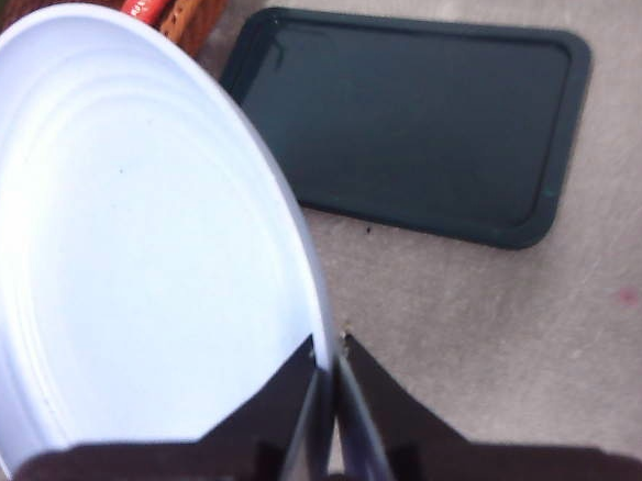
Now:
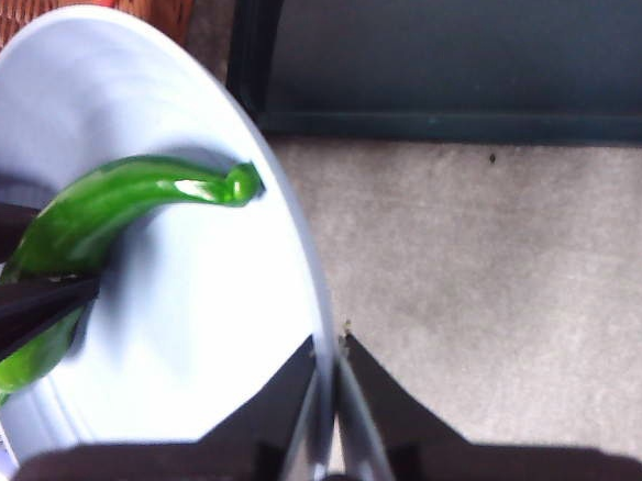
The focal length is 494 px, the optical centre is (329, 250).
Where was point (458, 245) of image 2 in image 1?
[339, 281]
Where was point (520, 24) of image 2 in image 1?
[396, 156]
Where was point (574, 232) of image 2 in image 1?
[409, 281]
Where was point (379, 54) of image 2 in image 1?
[308, 152]
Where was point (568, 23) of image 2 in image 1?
[422, 162]
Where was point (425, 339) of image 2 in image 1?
hidden
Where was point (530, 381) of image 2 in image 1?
hidden
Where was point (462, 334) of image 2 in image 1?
hidden
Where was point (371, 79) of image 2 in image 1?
[299, 166]
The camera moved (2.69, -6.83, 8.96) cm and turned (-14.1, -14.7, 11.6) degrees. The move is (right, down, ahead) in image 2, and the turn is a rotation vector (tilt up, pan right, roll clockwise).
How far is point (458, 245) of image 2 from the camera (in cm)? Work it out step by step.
Match in image 1: (339, 281)
Lens distortion: small
Corrected for the turn = (339, 281) rotated by (14.1, 14.7, -11.6) degrees = (464, 141)
Shift in y = 141 - 245 = -104 px
Pixels from centre = 141 - 250 = -109 px
Depth = (focal length · move down - pixels from centre · move ahead) / shift = (494 · (-6.83) - (-109) · 8.96) / (-104) = (-3374.02 - (-976.64)) / (-104) = -2397.38 / (-104) = 23.1 cm
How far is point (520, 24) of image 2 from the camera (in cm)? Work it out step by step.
Match in image 1: (396, 156)
Lens distortion: small
Corrected for the turn = (396, 156) rotated by (14.1, 14.7, -11.6) degrees = (507, -19)
Shift in y = -19 - 24 = -43 px
Pixels from centre = -19 - 250 = -269 px
Depth = (focal length · move down - pixels from centre · move ahead) / shift = (494 · (-6.83) - (-269) · 8.96) / (-43) = (-3374.02 - (-2410.24)) / (-43) = -963.78 / (-43) = 22.4 cm
